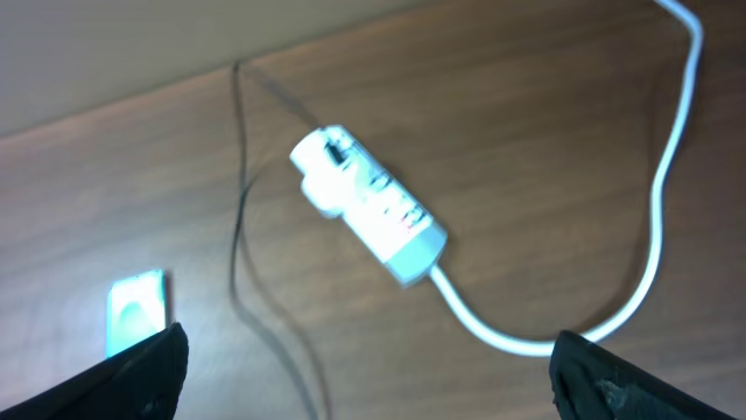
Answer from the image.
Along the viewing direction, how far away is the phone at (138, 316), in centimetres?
Roughly 41.3 centimeters.
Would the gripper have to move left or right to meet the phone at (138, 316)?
Left.
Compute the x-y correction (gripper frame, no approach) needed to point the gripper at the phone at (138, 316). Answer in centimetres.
25.6 centimeters left, then 20.8 centimeters down.
